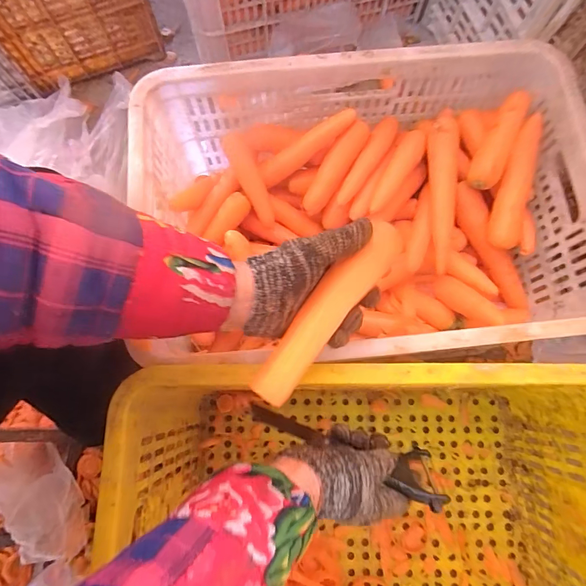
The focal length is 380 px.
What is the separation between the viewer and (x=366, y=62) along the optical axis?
1.547ft

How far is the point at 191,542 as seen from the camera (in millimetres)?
244

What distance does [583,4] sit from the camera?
48.3 cm

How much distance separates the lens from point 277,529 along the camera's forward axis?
0.27 meters

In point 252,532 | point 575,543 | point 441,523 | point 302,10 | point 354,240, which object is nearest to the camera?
point 252,532

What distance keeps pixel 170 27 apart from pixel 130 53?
13.0 cm

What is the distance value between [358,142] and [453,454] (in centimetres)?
49.6

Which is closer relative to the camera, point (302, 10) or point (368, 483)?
point (368, 483)

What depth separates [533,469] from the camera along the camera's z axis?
0.55 m

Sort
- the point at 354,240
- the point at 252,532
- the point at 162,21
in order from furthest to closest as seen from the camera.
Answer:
the point at 162,21, the point at 354,240, the point at 252,532

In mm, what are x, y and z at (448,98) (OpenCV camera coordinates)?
(217, -272, 538)

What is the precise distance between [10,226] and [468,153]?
541mm

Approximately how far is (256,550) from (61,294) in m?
0.20

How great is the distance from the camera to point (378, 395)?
63.1 centimetres

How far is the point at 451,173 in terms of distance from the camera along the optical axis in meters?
0.52

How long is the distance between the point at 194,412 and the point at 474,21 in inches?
32.62

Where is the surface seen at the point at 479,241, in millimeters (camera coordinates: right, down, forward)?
(268, -74, 552)

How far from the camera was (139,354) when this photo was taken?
37.4 cm

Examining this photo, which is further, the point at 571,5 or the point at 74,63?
the point at 74,63

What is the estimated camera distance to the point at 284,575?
257 mm

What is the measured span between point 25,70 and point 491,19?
830mm

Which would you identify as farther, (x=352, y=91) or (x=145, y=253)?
(x=352, y=91)

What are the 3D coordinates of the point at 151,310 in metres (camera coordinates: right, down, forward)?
(-0.095, 0.012, 0.257)
